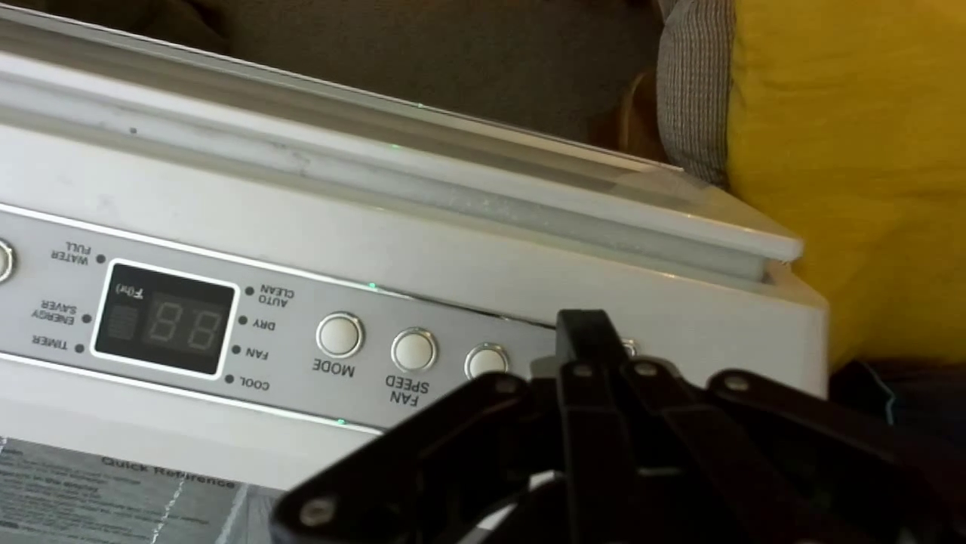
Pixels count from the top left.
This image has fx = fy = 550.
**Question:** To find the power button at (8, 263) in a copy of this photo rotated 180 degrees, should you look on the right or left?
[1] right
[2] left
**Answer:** 1

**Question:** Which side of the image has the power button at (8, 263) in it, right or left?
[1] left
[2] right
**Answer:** 1

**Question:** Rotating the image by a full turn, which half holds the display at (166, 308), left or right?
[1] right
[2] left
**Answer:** 2

